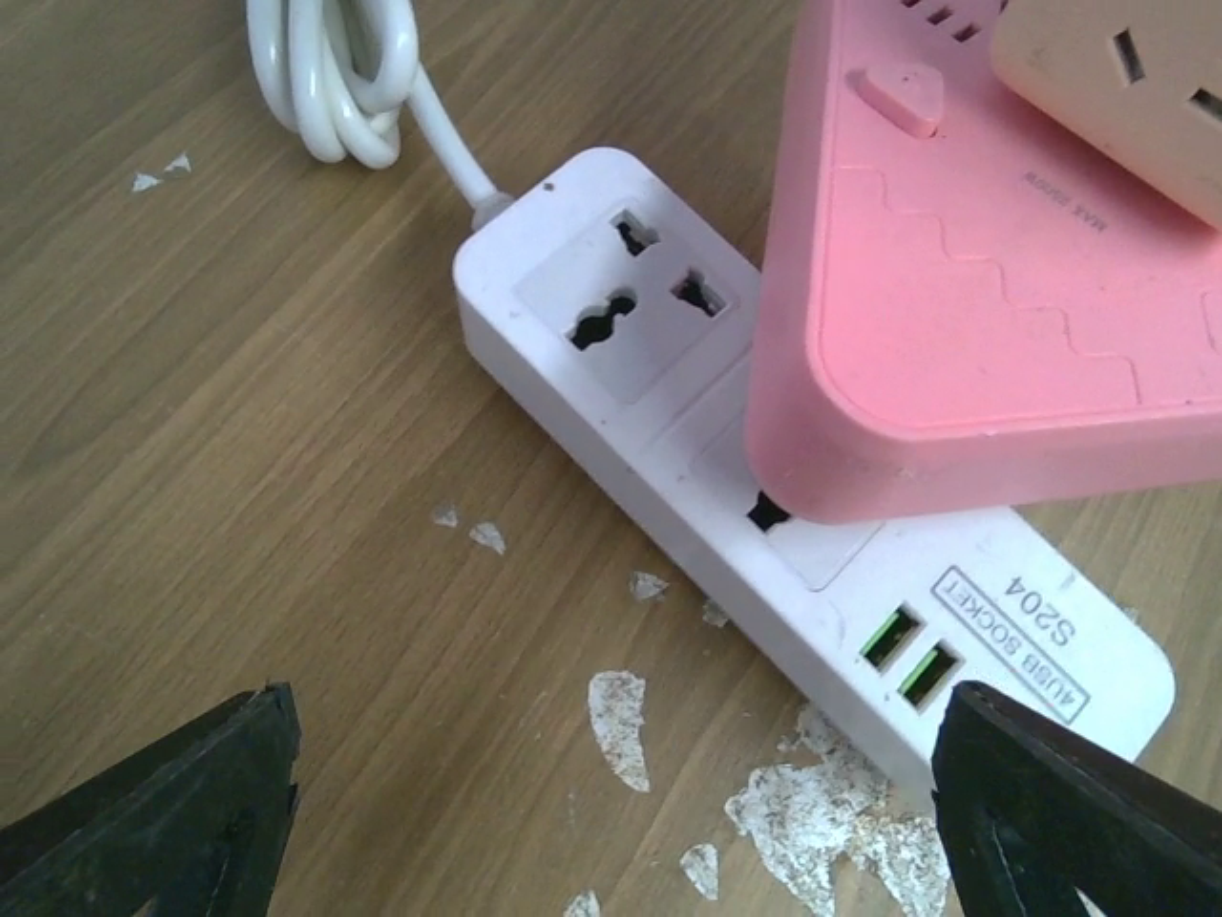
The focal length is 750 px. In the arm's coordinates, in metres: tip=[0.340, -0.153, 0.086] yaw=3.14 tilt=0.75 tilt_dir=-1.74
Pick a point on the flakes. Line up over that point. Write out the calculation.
Flakes: pixel (621, 698)
Going straight down, the gripper lands at: (563, 717)
Offset right in the image ≈ 0.013 m
Offset up in the image ≈ 0.003 m
Image right, in the arm's axes = (cos(yaw), sin(yaw)) = (cos(3.14), sin(3.14)) = (-1.000, 0.002)
Image up, in the arm's axes = (-sin(yaw), cos(yaw)) = (-0.002, -1.000)
Move = offset right × image right + offset up × image up = 0.013 × (-1.000, 0.002) + 0.003 × (-0.002, -1.000) = (-0.013, -0.003) m
Target = tip + move = (0.340, -0.153) + (-0.013, -0.003) = (0.327, -0.156) m
Length of the move = √((-0.013)² + (-0.003)²) = 0.013 m
Lined up to begin with (within 0.02 m)? 0.013 < 0.02, so yes
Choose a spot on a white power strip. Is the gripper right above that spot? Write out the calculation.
White power strip: pixel (631, 365)
Going straight down, the gripper lands at: (563, 717)
Offset right in the image ≈ 0.011 m
Offset up in the image ≈ 0.070 m
Image right, in the arm's axes = (cos(yaw), sin(yaw)) = (cos(3.14), sin(3.14)) = (-1.000, 0.002)
Image up, in the arm's axes = (-sin(yaw), cos(yaw)) = (-0.002, -1.000)
Move = offset right × image right + offset up × image up = 0.011 × (-1.000, 0.002) + 0.070 × (-0.002, -1.000) = (-0.011, -0.070) m
Target = tip + move = (0.340, -0.153) + (-0.011, -0.070) = (0.329, -0.223) m
Length of the move = √((-0.011)² + (-0.070)²) = 0.071 m
Lined up (within 0.02 m)? 0.071 ≥ 0.02, so no
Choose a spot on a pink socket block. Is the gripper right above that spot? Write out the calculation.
Pink socket block: pixel (974, 365)
Going straight down, the gripper lands at: (563, 717)
Offset right in the image ≈ 0.051 m
Offset up in the image ≈ 0.049 m
Image right, in the arm's axes = (cos(yaw), sin(yaw)) = (cos(3.14), sin(3.14)) = (-1.000, 0.002)
Image up, in the arm's axes = (-sin(yaw), cos(yaw)) = (-0.002, -1.000)
Move = offset right × image right + offset up × image up = 0.051 × (-1.000, 0.002) + 0.049 × (-0.002, -1.000) = (-0.051, -0.049) m
Target = tip + move = (0.340, -0.153) + (-0.051, -0.049) = (0.289, -0.202) m
Length of the move = √((-0.051)² + (-0.049)²) = 0.071 m
Lined up (within 0.02 m)? 0.071 ≥ 0.02, so no
